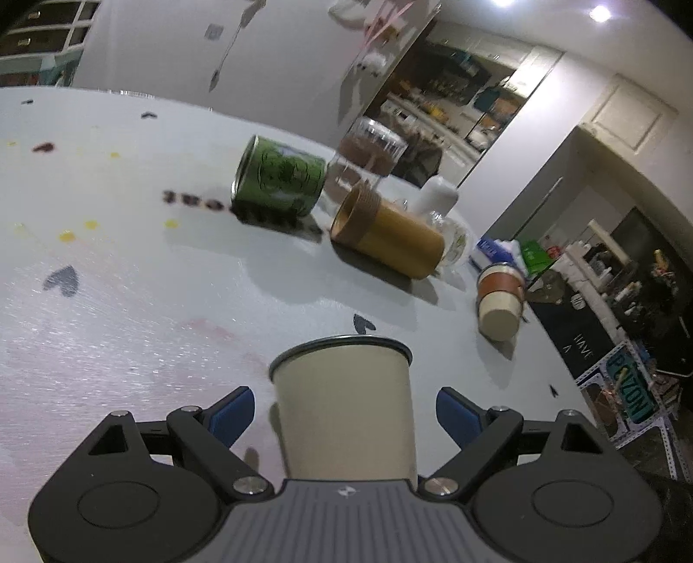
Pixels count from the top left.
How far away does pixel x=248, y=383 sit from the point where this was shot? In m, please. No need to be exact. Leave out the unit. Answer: 0.20
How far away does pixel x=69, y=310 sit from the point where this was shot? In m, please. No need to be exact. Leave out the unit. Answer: 0.15
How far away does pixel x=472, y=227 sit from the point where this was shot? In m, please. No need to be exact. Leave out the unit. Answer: 1.87
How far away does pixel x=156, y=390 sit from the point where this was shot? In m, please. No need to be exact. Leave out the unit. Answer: 0.16
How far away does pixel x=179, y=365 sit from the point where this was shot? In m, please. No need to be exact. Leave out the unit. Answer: 0.18
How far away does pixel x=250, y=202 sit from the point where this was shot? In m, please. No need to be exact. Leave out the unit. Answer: 0.33
